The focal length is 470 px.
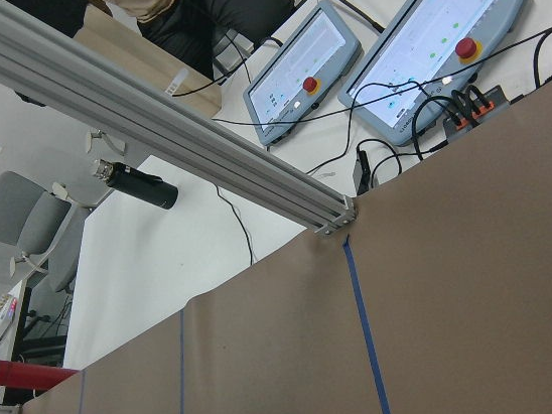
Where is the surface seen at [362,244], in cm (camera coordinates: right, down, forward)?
(11.7, 5.1, 62.9)

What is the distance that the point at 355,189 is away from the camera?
821 mm

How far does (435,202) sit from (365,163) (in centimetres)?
21.1

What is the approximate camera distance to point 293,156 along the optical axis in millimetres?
981

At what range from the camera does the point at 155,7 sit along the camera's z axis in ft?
5.007

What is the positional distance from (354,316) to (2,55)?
18.56 inches

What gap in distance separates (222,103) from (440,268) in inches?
35.45

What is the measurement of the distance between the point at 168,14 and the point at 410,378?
1.393 meters

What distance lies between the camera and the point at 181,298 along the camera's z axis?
1.100 m

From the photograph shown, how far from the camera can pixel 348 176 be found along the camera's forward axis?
84.6 centimetres

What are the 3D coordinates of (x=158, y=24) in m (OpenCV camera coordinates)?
(-0.388, -0.603, 1.555)

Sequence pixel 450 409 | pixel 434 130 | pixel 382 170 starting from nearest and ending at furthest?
pixel 450 409 < pixel 434 130 < pixel 382 170

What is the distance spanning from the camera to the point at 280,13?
129.3 cm

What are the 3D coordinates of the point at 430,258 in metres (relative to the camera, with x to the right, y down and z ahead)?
(0.183, 0.061, 0.547)

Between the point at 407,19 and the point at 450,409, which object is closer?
the point at 450,409

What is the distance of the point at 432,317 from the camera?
0.521 m

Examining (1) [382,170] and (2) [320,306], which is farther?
(1) [382,170]

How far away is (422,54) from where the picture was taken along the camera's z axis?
0.770 m

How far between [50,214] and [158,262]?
189.2 centimetres

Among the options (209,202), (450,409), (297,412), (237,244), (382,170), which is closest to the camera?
(450,409)

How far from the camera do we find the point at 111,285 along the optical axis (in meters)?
1.408

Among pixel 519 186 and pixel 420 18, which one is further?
pixel 420 18

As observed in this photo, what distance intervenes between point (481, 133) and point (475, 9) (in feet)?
0.925
